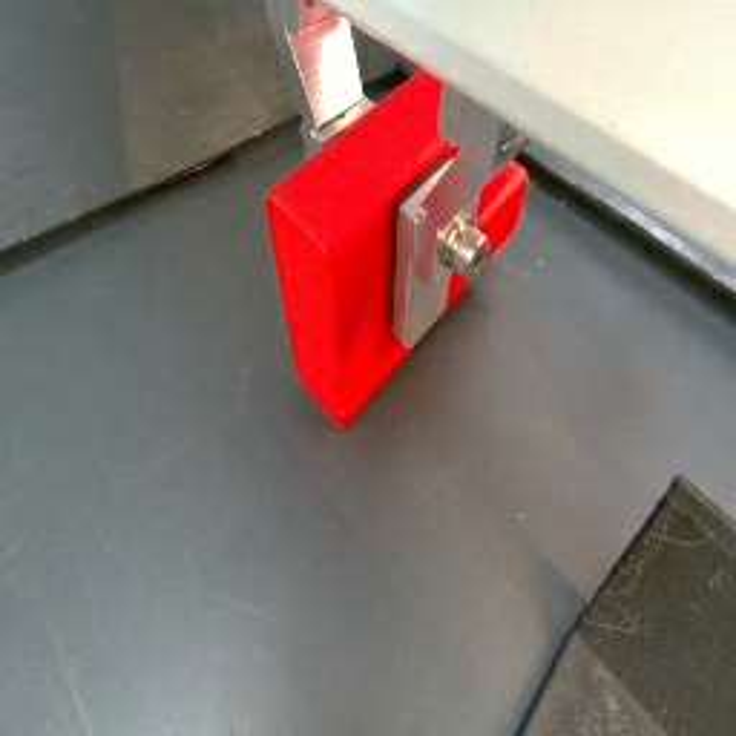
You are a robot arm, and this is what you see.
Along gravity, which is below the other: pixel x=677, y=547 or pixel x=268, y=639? pixel x=268, y=639
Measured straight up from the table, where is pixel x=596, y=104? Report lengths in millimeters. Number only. 100
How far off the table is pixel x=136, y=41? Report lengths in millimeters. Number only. 41
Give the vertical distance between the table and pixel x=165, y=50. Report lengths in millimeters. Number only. 37
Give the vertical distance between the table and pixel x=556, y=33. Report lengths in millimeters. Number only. 104
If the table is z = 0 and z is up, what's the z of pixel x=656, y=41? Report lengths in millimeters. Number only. 107
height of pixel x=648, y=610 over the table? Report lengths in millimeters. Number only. 19
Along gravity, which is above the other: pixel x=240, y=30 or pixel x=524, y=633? pixel x=240, y=30
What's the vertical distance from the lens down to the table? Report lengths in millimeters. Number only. 127
